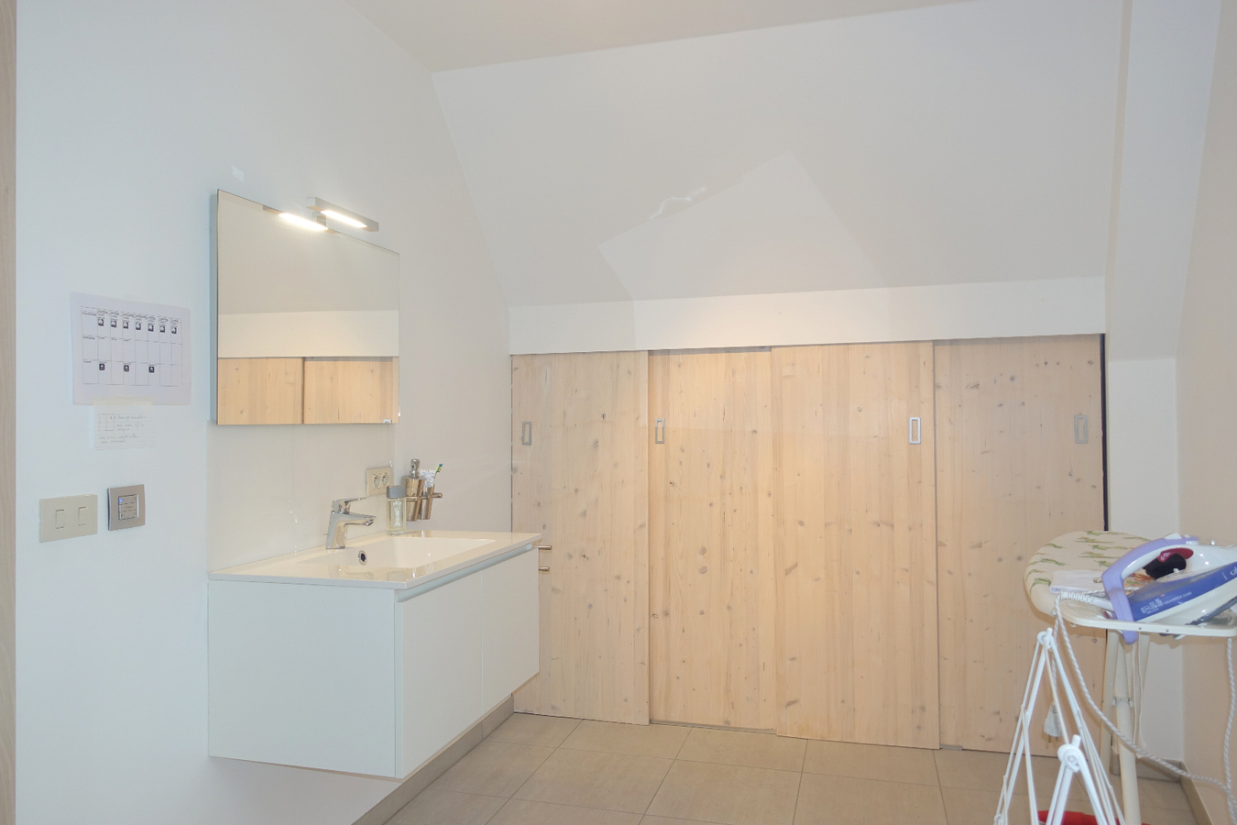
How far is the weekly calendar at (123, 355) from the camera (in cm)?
169.9
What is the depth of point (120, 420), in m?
1.672
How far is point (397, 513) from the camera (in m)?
2.564
